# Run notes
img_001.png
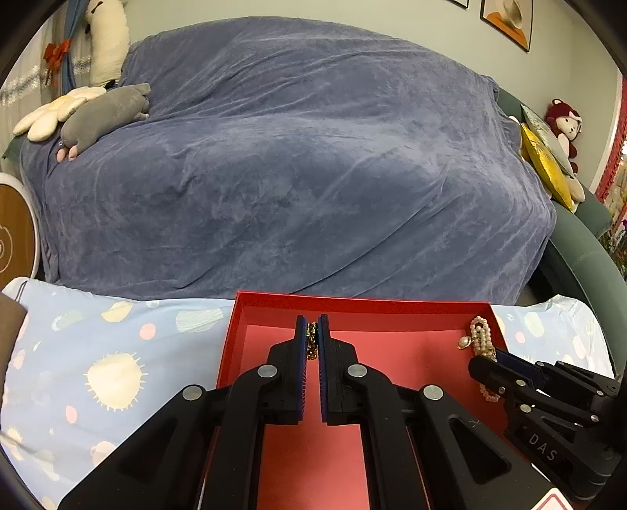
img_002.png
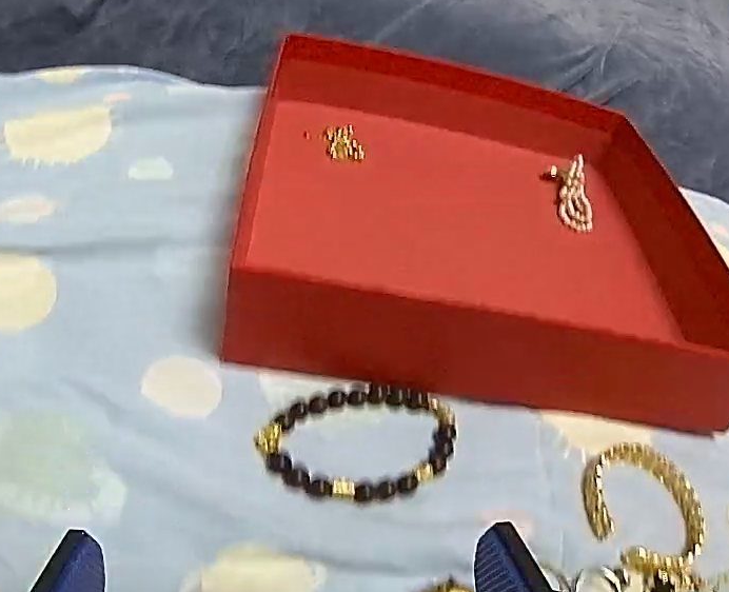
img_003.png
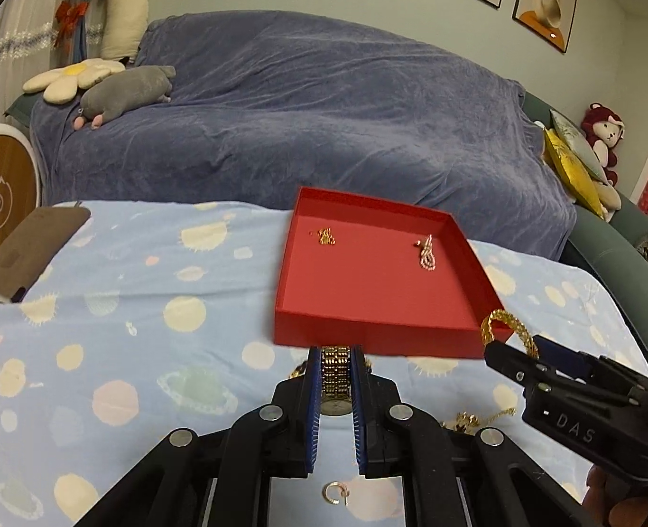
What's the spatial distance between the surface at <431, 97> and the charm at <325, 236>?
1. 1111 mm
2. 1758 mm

1

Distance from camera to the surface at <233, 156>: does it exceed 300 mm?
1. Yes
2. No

1

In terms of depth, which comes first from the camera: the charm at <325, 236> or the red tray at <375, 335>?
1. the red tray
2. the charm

1

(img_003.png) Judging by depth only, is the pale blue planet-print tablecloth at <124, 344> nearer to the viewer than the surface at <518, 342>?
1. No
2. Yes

2

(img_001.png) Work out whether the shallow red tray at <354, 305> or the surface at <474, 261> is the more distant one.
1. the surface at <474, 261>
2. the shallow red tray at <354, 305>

1

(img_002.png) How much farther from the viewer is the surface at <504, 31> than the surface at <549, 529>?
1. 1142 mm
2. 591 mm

2

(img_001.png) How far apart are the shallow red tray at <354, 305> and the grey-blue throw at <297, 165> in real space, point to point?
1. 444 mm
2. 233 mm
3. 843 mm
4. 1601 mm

1

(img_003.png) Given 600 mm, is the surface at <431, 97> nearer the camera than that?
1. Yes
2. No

2

